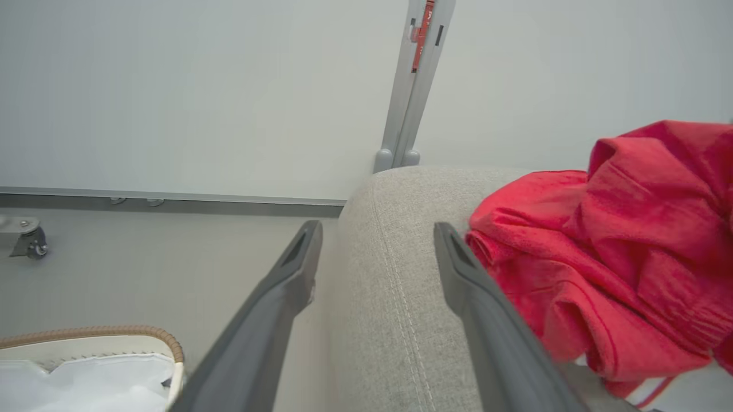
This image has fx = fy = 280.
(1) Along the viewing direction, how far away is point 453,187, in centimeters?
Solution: 35.0 cm.
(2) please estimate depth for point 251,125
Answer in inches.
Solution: 23.2 in.
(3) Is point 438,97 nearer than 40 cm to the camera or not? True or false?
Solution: False.
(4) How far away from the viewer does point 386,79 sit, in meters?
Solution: 0.573 m.
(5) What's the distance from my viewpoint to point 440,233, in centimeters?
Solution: 10.1 cm.
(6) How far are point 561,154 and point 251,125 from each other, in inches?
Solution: 30.9 in.
